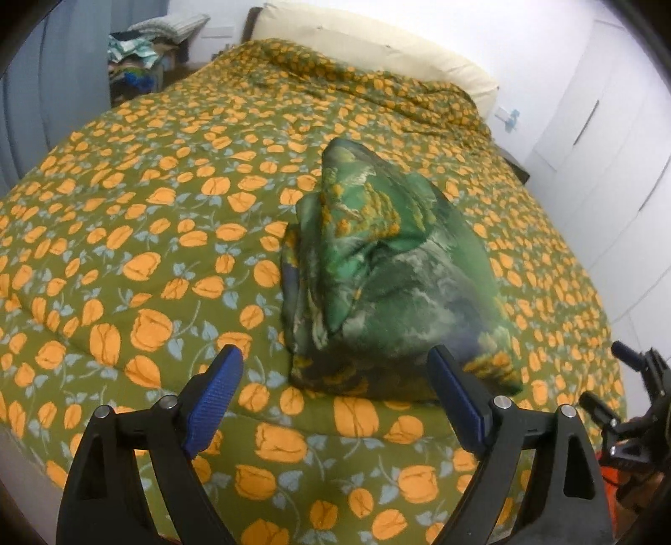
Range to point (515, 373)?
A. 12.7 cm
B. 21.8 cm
B. 21.8 cm
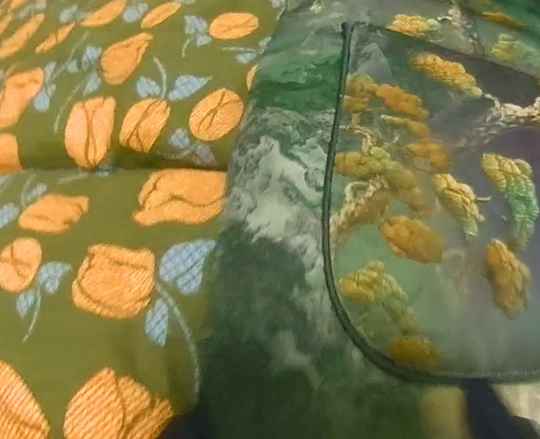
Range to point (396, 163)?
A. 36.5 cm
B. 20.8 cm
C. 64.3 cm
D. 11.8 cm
D. 11.8 cm
